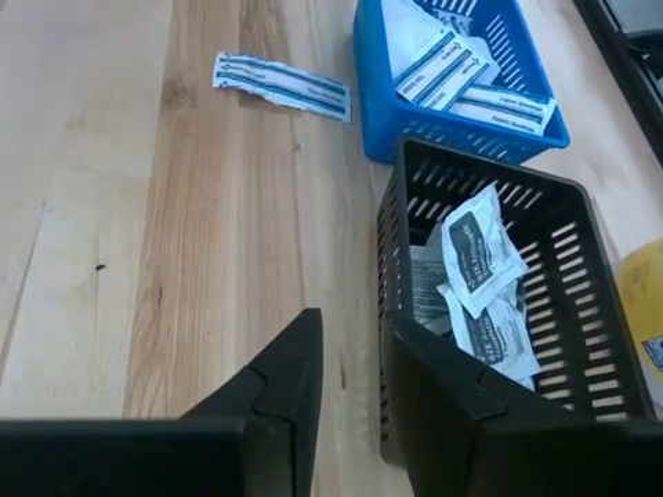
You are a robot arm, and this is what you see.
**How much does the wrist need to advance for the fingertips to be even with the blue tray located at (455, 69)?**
199 millimeters

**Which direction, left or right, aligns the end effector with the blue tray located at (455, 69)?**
right

